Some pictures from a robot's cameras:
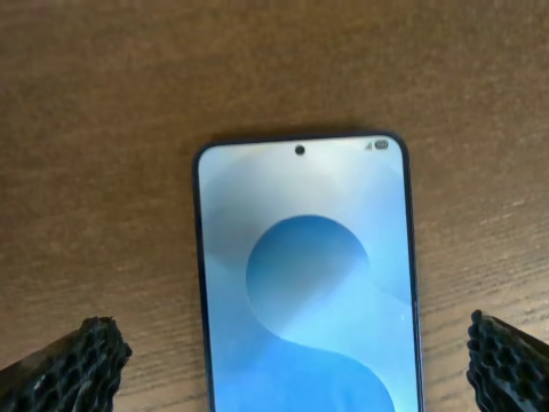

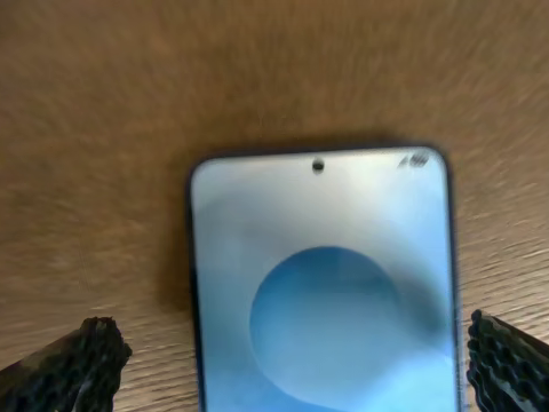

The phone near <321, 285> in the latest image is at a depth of 10 centimetres.
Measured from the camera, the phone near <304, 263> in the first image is 13 centimetres away.
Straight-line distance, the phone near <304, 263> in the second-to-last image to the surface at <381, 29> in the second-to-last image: 9 centimetres.
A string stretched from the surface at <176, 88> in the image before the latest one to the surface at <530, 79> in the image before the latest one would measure 13 centimetres.
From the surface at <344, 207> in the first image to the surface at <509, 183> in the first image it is 7 centimetres.
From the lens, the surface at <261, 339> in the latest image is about 10 centimetres away.
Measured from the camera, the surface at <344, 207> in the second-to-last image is 13 centimetres away.
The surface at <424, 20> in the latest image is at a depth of 11 centimetres.
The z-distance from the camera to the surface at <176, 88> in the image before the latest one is 14 centimetres.
